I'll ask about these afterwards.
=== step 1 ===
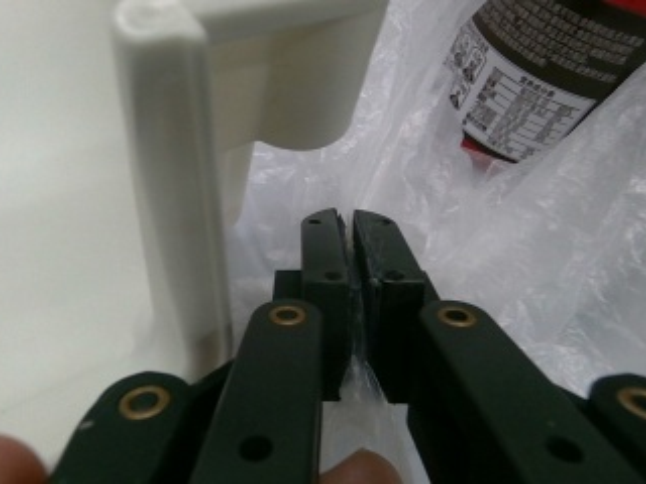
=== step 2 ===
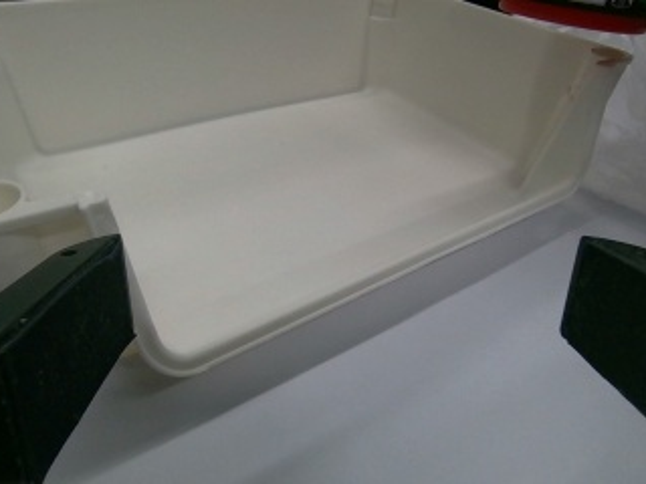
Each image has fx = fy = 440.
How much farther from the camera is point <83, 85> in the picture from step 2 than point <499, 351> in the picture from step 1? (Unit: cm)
18.5cm
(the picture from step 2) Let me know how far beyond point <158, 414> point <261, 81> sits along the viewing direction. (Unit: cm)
16.2cm
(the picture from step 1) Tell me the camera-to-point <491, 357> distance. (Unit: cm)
6.2cm
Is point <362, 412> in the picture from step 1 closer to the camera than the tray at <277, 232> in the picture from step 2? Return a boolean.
True
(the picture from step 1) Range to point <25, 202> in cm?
11.4cm
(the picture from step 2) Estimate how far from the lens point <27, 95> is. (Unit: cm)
23.4cm
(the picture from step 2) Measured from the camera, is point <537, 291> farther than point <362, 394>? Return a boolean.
True
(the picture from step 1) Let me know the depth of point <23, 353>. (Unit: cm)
9.5cm
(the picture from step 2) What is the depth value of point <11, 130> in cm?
23.0cm
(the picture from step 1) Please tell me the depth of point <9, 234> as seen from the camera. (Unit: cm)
10.8cm
